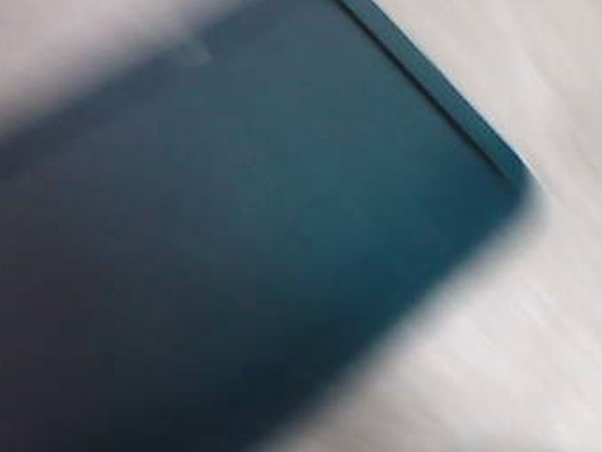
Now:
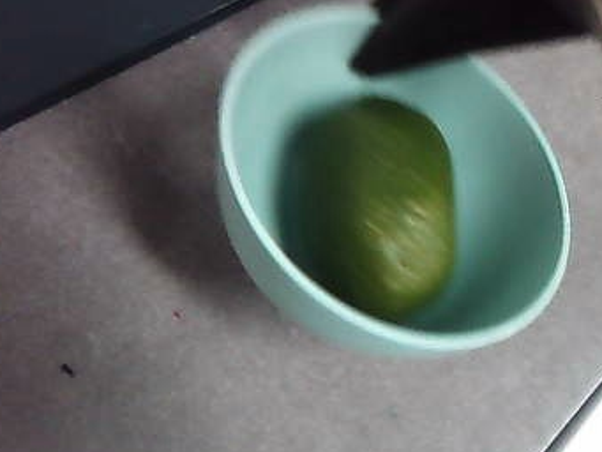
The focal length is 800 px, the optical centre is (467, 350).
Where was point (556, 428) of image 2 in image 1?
out of view
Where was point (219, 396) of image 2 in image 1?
out of view
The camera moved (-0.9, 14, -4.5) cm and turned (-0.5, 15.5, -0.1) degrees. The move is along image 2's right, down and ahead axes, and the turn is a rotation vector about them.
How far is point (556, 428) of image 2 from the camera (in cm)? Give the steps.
Match in image 1: out of view, so can't triangulate
Depth by eye ≈ 36.9 cm
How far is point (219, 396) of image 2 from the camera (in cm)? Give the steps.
Match in image 1: out of view, so can't triangulate
Depth by eye ≈ 30.1 cm
